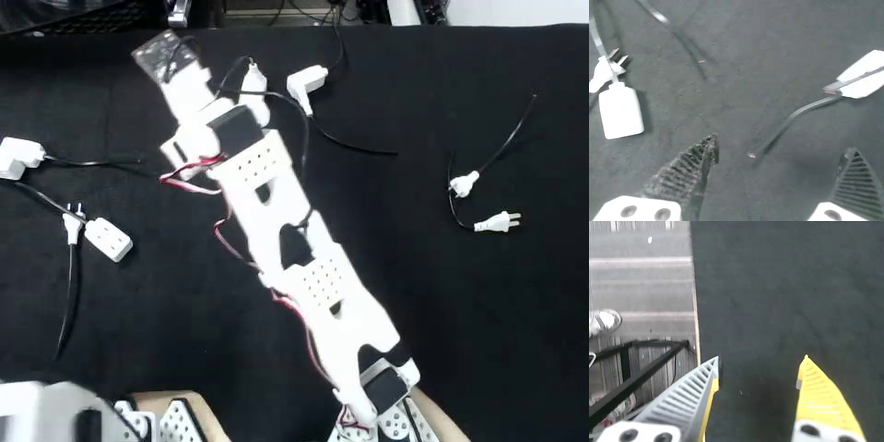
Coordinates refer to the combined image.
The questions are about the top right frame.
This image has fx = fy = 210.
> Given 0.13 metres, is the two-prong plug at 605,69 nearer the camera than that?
No.
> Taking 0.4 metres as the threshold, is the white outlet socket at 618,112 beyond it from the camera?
No.
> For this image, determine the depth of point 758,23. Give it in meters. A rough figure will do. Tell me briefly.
Maybe 0.24 metres.
